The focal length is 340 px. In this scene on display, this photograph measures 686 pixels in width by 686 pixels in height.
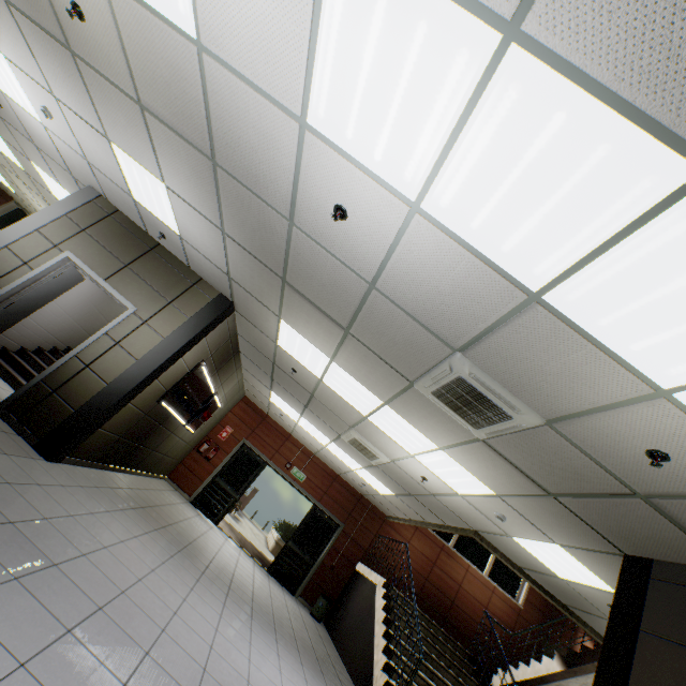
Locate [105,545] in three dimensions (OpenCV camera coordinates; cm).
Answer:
(-253, 216, 366)

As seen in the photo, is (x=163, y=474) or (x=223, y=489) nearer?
(x=163, y=474)

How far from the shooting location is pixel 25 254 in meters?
5.45

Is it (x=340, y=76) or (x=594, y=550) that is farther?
(x=594, y=550)

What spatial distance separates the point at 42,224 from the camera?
5680mm

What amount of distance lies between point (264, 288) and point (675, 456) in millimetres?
4444

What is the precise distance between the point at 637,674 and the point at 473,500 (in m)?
2.52

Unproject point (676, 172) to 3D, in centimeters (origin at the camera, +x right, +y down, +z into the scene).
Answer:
(141, -72, 145)

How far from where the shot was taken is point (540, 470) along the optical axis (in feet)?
12.0

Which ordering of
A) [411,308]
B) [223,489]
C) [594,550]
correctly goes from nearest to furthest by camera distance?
[411,308]
[594,550]
[223,489]

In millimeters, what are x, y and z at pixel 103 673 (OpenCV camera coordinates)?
(-1498, 2067, 2145)

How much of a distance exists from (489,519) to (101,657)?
17.5ft

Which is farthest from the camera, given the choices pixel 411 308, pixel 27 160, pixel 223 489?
pixel 223 489

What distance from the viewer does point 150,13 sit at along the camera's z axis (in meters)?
2.59

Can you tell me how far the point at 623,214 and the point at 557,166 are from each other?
15.4 inches

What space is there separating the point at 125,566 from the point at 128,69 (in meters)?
4.93

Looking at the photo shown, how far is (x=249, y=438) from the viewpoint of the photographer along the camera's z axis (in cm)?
1094

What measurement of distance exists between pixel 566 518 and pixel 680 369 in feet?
9.42

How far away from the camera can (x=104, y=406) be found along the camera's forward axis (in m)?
4.82

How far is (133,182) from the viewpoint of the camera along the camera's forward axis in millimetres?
4945

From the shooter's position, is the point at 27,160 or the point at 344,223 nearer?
the point at 344,223

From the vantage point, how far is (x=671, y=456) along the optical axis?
2.49 meters

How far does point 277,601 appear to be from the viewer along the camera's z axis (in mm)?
7426
